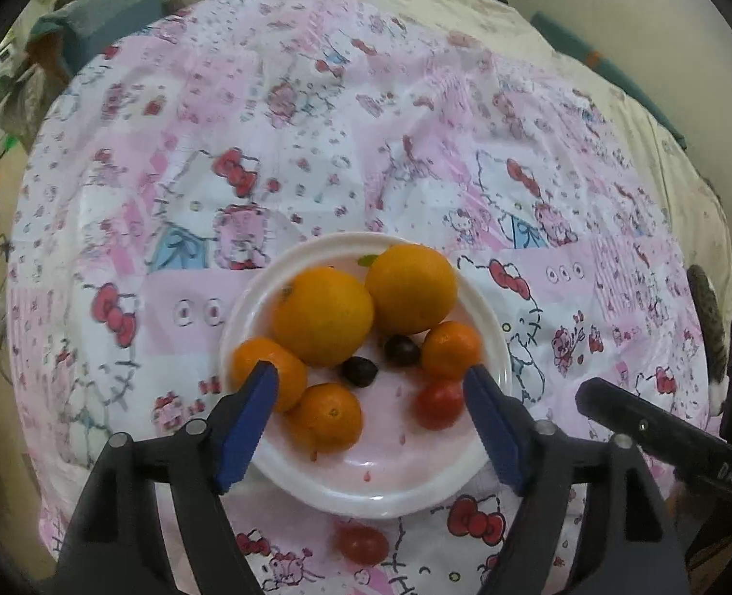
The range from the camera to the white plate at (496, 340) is 21 cm.
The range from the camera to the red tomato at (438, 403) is 18 cm.
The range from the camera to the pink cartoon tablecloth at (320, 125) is 26 cm.
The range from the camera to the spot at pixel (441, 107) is 31 cm.
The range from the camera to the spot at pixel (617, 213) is 33 cm.
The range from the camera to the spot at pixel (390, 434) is 19 cm.
